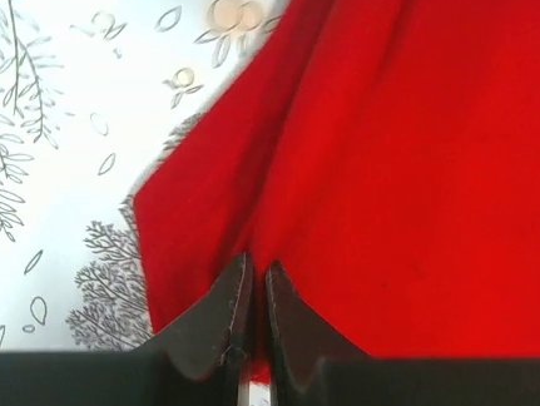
[request] Depth order question: does the point at x=244, y=267 come after the point at x=445, y=44 going away from the camera? Yes or no?
[reply] no
[request] Would you say the point at x=144, y=192 lies more than 3.8 in from where the camera is? Yes or no?
[reply] yes
[request] What's the distance from my viewpoint to the point at x=499, y=348? Answer in inches. Round it.
[reply] 7 in
[request] I want to know how far the point at x=19, y=6 is from the camera. Answer in inches. Round it.
[reply] 5 in
